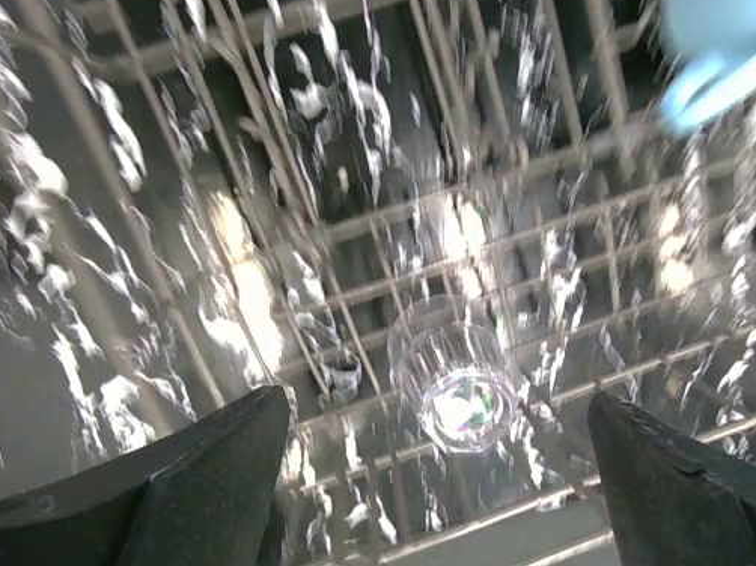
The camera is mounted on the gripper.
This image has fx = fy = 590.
(1) From the camera's view, if a tape measure were pulled out from the light blue mug seen at (743,26) to reach the gripper, which way would it extend, left or right? Answer in JSON.
Solution: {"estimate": "left"}
(2) If the light blue mug seen at (743,26) were pushed a little toward the right edge of the frame, would it get farther from the centre? Answer in JSON.
Solution: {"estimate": "yes"}
(3) In photo terms, if a rope tied to the handle seen at (713,85) is pulled leftwards, does the handle seen at (713,85) move toward the centre or away from the centre? Answer in JSON.
Solution: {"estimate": "toward the centre"}
